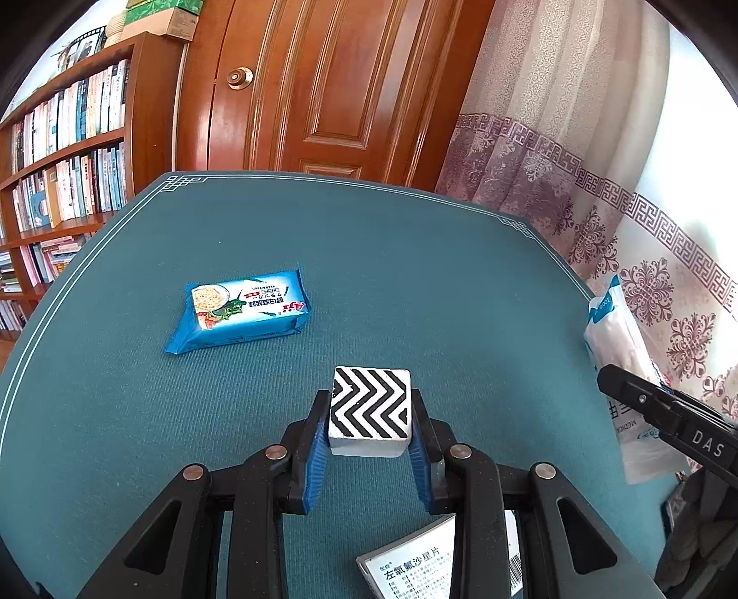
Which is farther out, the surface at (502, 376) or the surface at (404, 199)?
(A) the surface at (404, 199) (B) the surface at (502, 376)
(A)

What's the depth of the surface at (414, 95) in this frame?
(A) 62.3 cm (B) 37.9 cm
(A)

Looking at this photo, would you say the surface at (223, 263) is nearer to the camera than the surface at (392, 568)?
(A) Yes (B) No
(B)

